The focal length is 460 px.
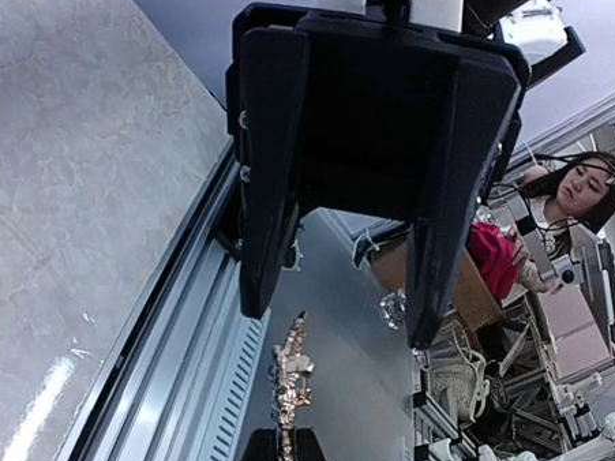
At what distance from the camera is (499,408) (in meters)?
1.521

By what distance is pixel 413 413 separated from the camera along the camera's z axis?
775mm

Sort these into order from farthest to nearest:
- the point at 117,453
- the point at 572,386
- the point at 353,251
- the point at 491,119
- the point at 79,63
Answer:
1. the point at 572,386
2. the point at 353,251
3. the point at 79,63
4. the point at 117,453
5. the point at 491,119

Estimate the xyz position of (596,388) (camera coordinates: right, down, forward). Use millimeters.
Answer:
(2099, 1154, 2922)

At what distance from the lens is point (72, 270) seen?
1.155 ft

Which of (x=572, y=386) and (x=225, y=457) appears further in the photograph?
(x=572, y=386)

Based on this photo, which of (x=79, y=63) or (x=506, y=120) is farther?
(x=79, y=63)

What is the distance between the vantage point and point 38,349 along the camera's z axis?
0.970 ft

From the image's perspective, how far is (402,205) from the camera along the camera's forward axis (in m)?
0.168

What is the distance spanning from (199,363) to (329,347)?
0.252m

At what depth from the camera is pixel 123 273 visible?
0.399 m

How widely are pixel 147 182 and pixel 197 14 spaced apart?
0.331 meters

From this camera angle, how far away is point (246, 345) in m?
0.495

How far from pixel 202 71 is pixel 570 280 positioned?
738 millimetres

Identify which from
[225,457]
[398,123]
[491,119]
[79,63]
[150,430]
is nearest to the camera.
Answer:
[491,119]

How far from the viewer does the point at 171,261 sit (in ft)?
1.503

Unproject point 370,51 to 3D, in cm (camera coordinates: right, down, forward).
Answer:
(1.9, -5.3, 13.5)

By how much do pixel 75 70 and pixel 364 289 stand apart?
1.916 feet

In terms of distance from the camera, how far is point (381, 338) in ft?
2.610

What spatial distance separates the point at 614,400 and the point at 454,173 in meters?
3.731

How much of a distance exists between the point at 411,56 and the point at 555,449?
3616 mm

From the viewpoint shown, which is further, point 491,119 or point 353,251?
point 353,251

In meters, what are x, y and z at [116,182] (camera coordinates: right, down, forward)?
(-0.185, -0.046, 0.437)
